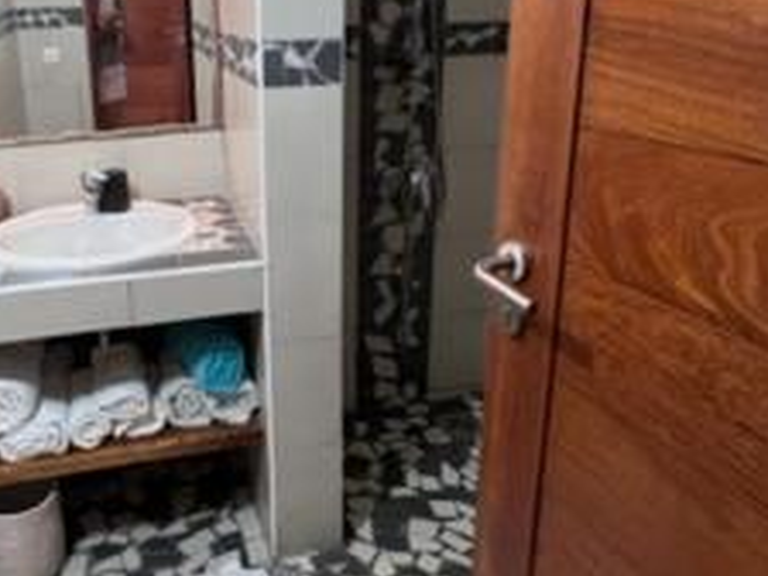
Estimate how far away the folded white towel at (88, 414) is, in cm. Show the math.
Endpoints: (76, 373), (92, 450)
Real size ≈ 17.6 cm
Size in pixels = sqrt((92 - 76)^2 + (450 - 373)^2) = 79 px
Focal length ≈ 730 px
Depth = focal length * real size / size in pixels = 730 * 17.6 / 79 = 162.6 cm
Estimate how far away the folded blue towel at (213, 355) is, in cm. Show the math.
Endpoints: (167, 349), (247, 349)
Real size ≈ 19.3 cm
Size in pixels = 247 - 167 = 80 px
Depth = focal length * real size / size in pixels = 730 * 19.3 / 80 = 176.1 cm
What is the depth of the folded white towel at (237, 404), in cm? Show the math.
Endpoints: (211, 419), (259, 392)
Real size ≈ 13.0 cm
Size in pixels = sqrt((259 - 211)^2 + (419 - 392)^2) = 55 px
Depth = focal length * real size / size in pixels = 730 * 13.0 / 55 = 172.5 cm
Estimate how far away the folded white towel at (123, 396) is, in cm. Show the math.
Endpoints: (111, 340), (130, 438)
Real size ≈ 23.0 cm
Size in pixels = sqrt((130 - 111)^2 + (438 - 340)^2) = 100 px
Depth = focal length * real size / size in pixels = 730 * 23.0 / 100 = 167.9 cm
